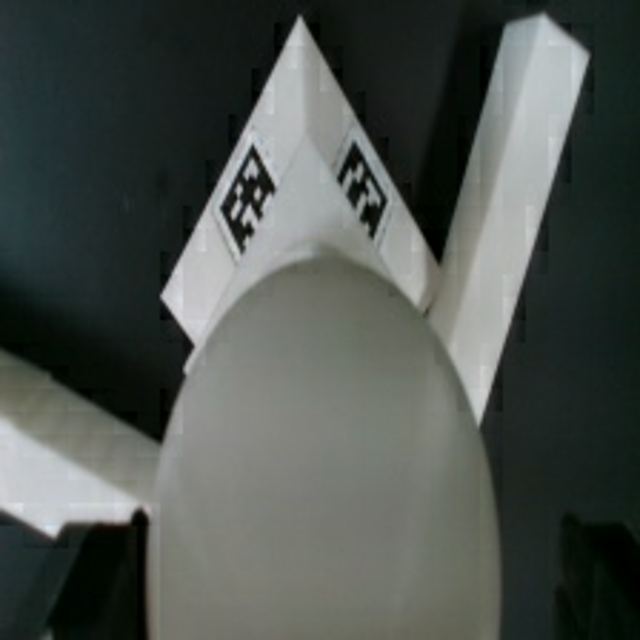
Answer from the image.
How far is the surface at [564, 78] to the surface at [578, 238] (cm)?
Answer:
6.0
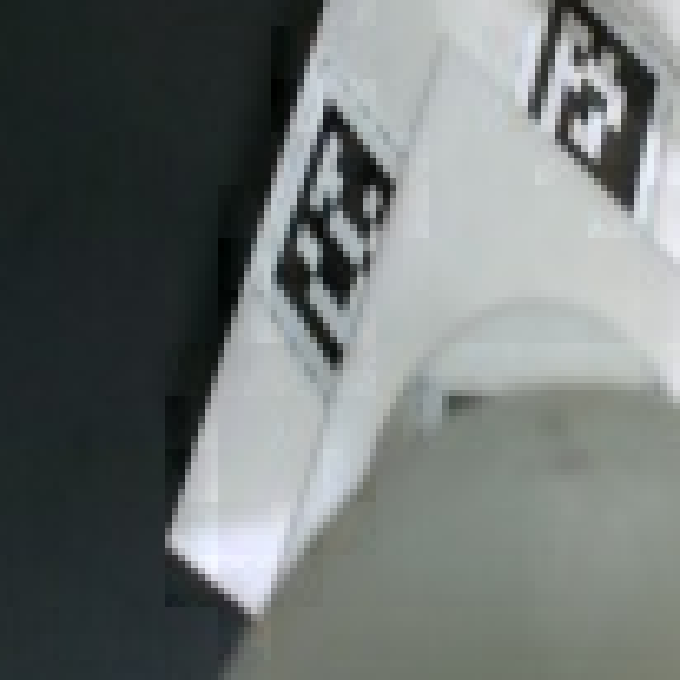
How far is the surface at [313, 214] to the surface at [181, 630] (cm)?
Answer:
5.5
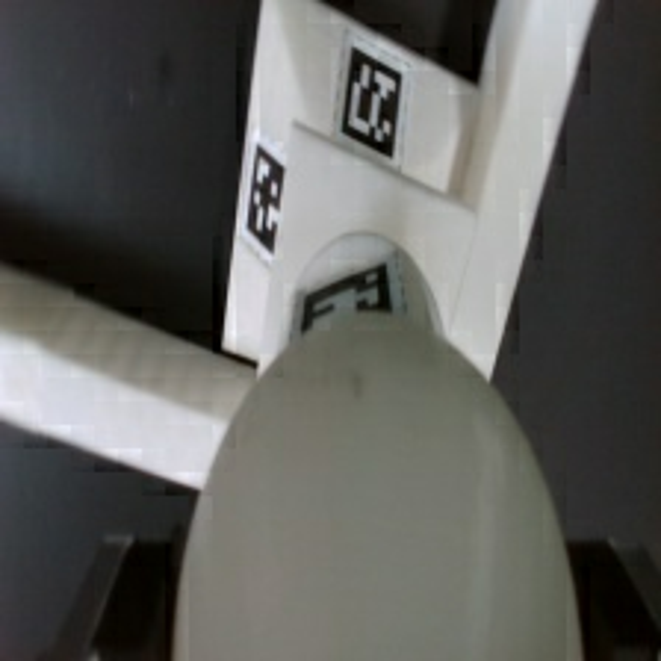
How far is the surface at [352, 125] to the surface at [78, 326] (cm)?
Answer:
11.2
